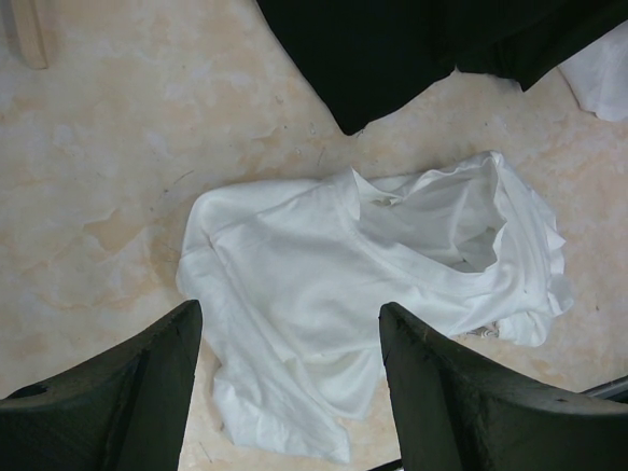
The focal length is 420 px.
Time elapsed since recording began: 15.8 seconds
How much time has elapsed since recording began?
15.8 seconds
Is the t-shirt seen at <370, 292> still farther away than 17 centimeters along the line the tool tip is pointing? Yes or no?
no
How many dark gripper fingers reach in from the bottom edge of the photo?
Two dark gripper fingers reach in from the bottom edge.
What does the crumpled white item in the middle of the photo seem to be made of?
It seems to be made of soft fabric.
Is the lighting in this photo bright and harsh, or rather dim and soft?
Rather dim and soft
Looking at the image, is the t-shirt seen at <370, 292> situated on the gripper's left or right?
right
